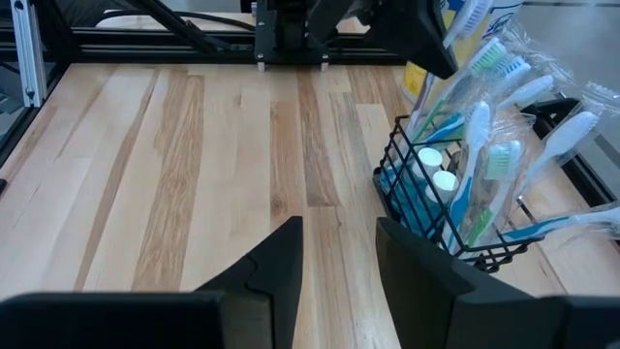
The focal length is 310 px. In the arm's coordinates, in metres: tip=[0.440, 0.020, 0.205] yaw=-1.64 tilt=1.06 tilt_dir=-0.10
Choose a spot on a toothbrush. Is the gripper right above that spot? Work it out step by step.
Toothbrush: at (572, 132)
Going straight down, the gripper lands: below the picture
Offset right in the picture ≈ 0.156 m
Offset up in the picture ≈ 0.091 m
Picture right, in the arm's axes = (cos(yaw), sin(yaw)) = (cos(-1.64), sin(-1.64)) = (-0.069, -0.998)
Picture up, in the arm's axes = (-sin(yaw), cos(yaw)) = (0.998, -0.069)
Move = offset right * picture right + offset up * picture up = 0.156 * (-0.069, -0.998) + 0.091 * (0.998, -0.069) = (0.080, -0.162) m
Target = tip + move = (0.440, 0.020) + (0.080, -0.162) = (0.520, -0.142) m
Distance to move = sqrt(0.080^2 + (-0.162)^2) = 0.181 m
Lined up (within 0.02 m)? 0.181 >= 0.02, so no
